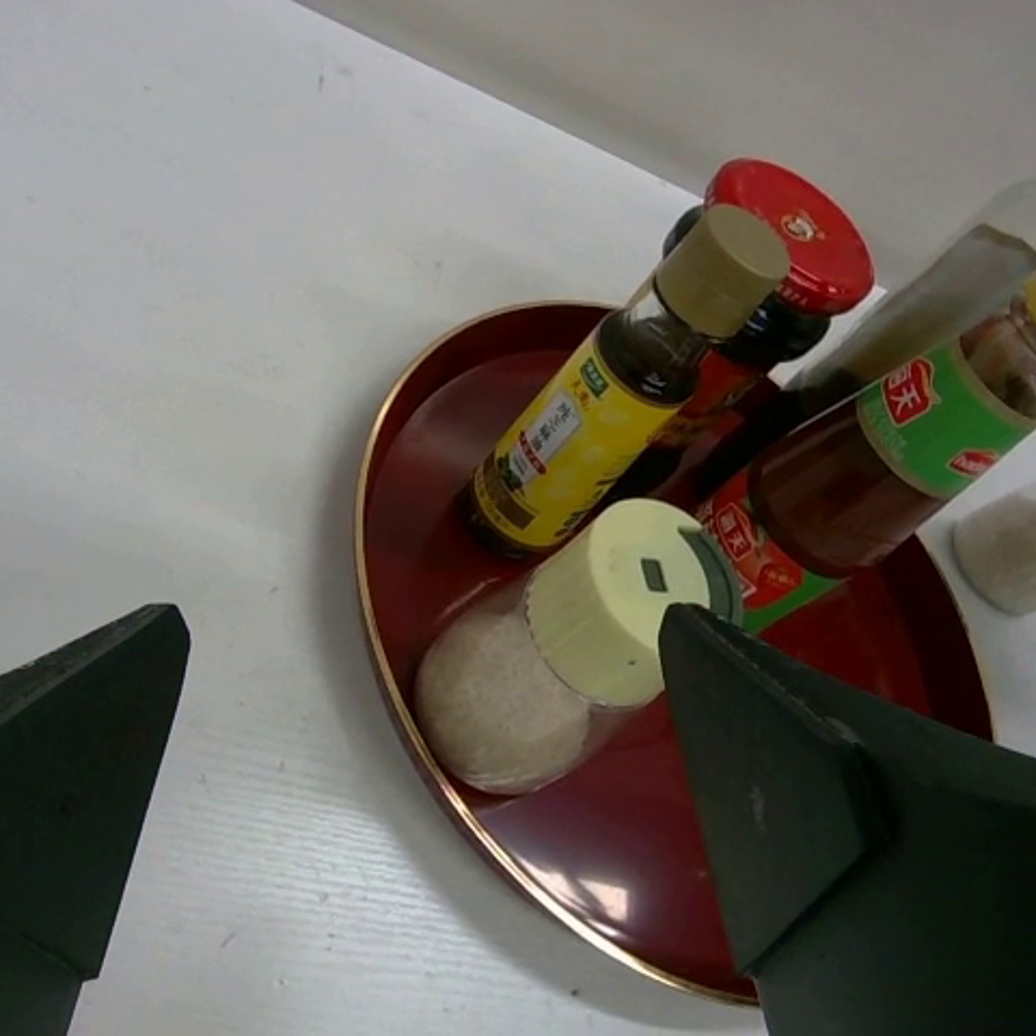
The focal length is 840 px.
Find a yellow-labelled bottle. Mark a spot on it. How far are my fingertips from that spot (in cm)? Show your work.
Where the fingertips would meet: pixel (419, 624), depth ≈ 14.9 cm
Yellow-labelled bottle: pixel (626, 378), depth ≈ 25.5 cm
Forward = object depth − fingertip depth = 25.5 − 14.9 = 10.6 cm
Right of the fingertips ≈ 5.9 cm
Down from the fingertips ≈ -6.2 cm
Total distance = √(forward² + right² + down²) = √(10.6² + 5.9² + (-6.2)²) = 13.6 cm
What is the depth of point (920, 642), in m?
0.406
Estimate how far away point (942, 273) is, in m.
0.303
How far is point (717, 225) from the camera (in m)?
0.225
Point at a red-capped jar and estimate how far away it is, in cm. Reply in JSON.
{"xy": [829, 279], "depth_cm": 27.2}
